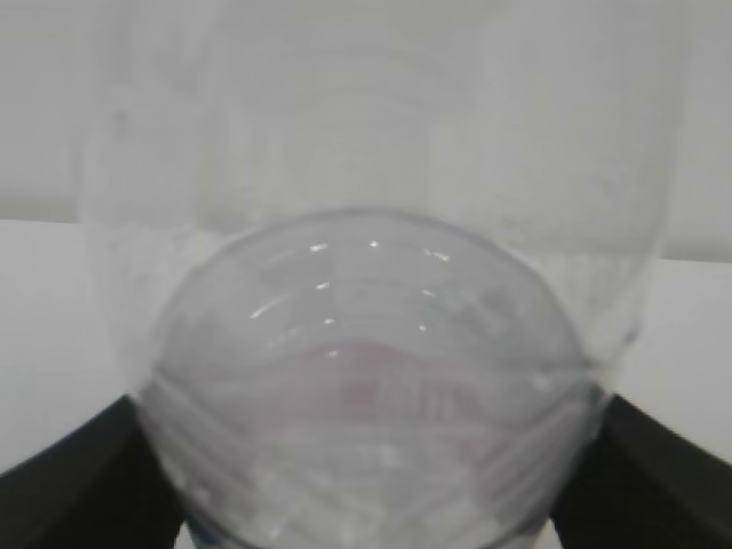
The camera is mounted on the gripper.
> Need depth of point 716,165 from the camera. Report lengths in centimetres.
27
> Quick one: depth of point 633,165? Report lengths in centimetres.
28
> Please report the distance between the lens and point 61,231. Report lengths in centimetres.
30
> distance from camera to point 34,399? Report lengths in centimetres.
22
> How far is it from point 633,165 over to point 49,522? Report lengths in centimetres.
28
